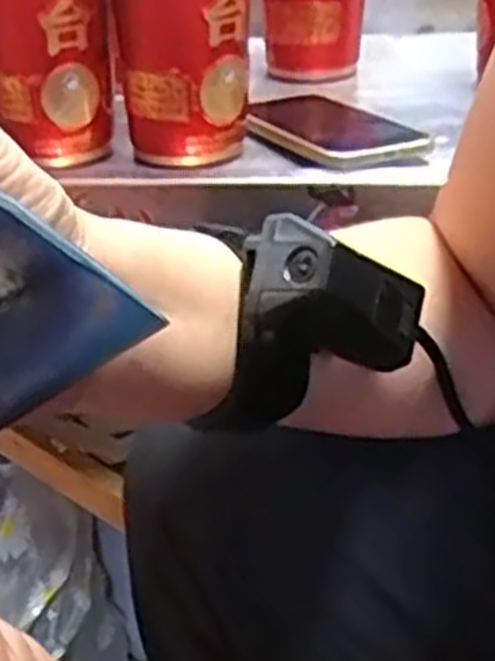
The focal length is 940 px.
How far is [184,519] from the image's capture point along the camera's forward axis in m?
0.400

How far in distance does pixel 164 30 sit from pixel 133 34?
23mm

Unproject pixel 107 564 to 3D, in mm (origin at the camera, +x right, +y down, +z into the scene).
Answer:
(-151, 253, 998)

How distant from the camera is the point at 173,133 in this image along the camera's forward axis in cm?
60.2

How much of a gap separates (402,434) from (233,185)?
0.232 meters

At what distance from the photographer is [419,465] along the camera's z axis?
1.309 ft

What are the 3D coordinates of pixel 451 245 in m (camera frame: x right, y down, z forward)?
(0.079, -0.033, 0.381)

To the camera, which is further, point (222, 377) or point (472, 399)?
point (472, 399)

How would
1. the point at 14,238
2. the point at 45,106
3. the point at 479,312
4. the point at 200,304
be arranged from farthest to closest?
the point at 45,106, the point at 479,312, the point at 200,304, the point at 14,238

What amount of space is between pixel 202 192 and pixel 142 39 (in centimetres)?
10.6

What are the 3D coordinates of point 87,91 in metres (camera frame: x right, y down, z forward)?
(-0.101, -0.150, 0.598)

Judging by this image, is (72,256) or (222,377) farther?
(222,377)

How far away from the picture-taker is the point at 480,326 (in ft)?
1.244

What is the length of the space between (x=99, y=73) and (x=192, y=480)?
12.35 inches

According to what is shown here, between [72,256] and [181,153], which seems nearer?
[72,256]

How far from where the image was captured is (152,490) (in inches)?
16.03

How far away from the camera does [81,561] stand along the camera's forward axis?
87.5 cm

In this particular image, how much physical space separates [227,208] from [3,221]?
349 millimetres

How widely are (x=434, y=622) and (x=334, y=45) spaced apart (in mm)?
517

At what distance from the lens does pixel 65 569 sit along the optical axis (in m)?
0.840

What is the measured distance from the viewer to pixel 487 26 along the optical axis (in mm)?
719

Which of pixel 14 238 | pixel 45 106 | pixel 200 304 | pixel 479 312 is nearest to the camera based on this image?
pixel 14 238

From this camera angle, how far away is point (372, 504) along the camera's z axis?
396 mm
